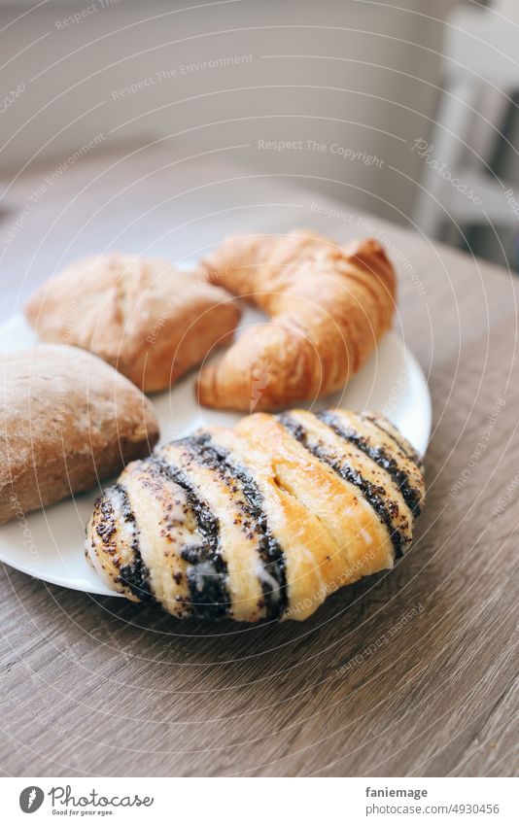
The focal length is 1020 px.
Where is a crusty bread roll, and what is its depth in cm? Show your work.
Location: (134, 315)
Endpoints: (31, 299), (231, 330)
Apparent size = sqrt((231 - 31)^2 + (330 - 299)^2) = 202 px
Real size ≈ 9.5 cm
Depth = focal length * real size / apparent size = 1020 * 9.5 / 202 = 48.0 cm
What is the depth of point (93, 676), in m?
0.37
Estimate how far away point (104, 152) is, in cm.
68.1
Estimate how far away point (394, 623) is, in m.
0.39
